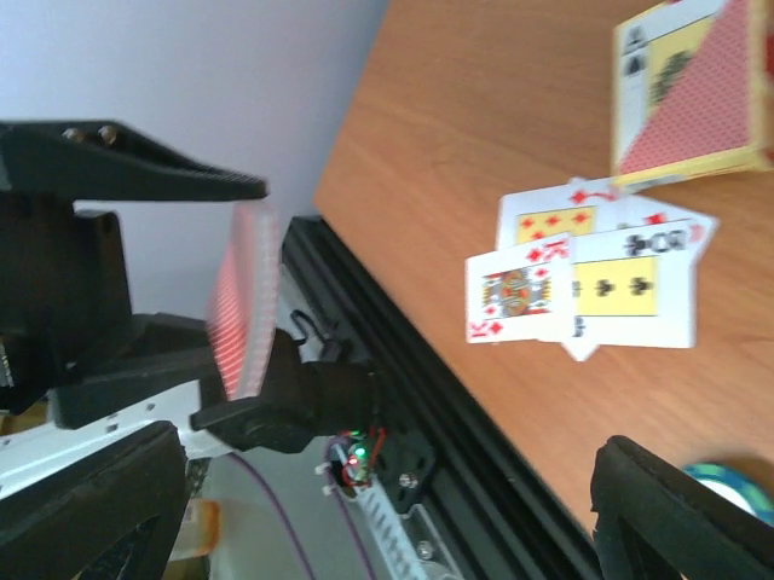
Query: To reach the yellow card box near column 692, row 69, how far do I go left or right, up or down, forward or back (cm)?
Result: Estimate: 13.9 centimeters right, 6.9 centimeters up and 17.5 centimeters forward.
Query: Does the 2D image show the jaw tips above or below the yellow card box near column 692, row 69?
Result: The jaw tips appear below the yellow card box near column 692, row 69 in the 2D image.
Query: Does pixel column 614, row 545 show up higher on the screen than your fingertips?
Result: No.
